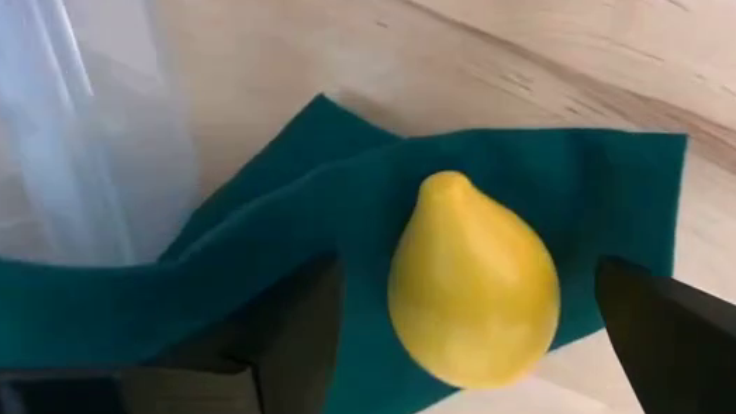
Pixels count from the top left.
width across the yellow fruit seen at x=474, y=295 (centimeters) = 4.6
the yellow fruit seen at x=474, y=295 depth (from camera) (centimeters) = 10.7
